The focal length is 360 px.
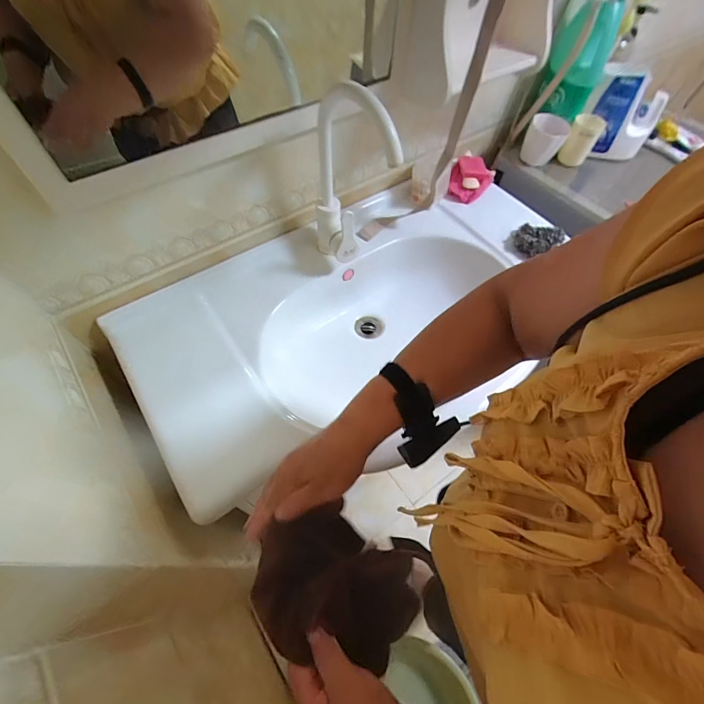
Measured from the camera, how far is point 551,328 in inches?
12.31

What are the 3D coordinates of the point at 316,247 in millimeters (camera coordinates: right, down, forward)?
(-77, -226, 783)

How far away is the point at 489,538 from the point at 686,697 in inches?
3.91

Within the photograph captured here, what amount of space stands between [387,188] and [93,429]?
76.0 cm

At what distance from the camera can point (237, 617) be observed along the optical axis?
1068 millimetres

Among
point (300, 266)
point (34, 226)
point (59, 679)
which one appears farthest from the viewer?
point (300, 266)

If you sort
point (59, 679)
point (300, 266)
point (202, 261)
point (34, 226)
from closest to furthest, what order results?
1. point (59, 679)
2. point (34, 226)
3. point (202, 261)
4. point (300, 266)

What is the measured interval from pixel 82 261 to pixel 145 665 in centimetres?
61.1

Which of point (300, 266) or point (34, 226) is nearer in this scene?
point (34, 226)

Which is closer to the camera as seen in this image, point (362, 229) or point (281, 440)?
point (281, 440)

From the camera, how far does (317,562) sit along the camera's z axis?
1.212ft

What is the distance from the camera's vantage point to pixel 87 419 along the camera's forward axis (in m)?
0.475

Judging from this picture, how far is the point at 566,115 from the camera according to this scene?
2.876 ft

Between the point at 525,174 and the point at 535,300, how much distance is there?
0.803 metres

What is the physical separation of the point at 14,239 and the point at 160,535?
44.9 cm

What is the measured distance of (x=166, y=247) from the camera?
0.634 m

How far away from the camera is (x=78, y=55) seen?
0.853 m

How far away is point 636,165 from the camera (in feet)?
3.092

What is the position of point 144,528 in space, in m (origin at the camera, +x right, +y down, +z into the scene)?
(-0.251, 0.214, 0.439)

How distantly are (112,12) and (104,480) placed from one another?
983 millimetres

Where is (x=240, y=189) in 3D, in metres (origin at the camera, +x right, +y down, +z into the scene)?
(-0.198, -0.290, 0.645)

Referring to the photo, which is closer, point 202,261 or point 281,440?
point 281,440

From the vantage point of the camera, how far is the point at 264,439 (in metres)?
0.558
